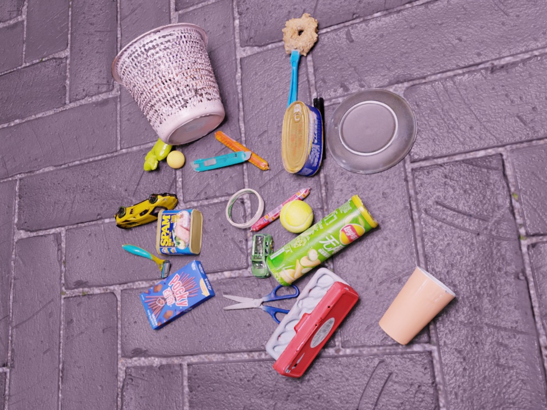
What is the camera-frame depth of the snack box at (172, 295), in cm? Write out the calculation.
Edges: (145, 312), (207, 276)
Real size across the line of sight ≈ 15.3 cm
Size in the image = √((207 − 145)² + (312 − 276)²) = 72 px
Focal length ≈ 520 px
Distance = focal length × real size / size in the image = 520 × 15.3 / 72 = 110.5 cm
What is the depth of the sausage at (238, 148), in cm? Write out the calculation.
Edges: (215, 133), (269, 168)
Real size across the line of sight ≈ 13.9 cm
Size in the image = √((269 − 215)² + (168 − 133)²) = 64 px
Distance = focal length × real size / size in the image = 520 × 13.9 / 64 = 112.9 cm
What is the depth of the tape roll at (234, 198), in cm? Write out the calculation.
Edges: (244, 188), (244, 228)
Real size across the line of sight ≈ 8.4 cm
Size in the image = 228 − 188 = 40 px
Distance = focal length × real size / size in the image = 520 × 8.4 / 40 = 109.2 cm
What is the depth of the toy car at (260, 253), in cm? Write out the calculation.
Edges: (263, 233), (260, 278)
Real size across the line of sight ≈ 9.0 cm
Size in the image = √((263 − 260)² + (278 − 233)²) = 45 px
Distance = focal length × real size / size in the image = 520 × 9.0 / 45 = 104.0 cm
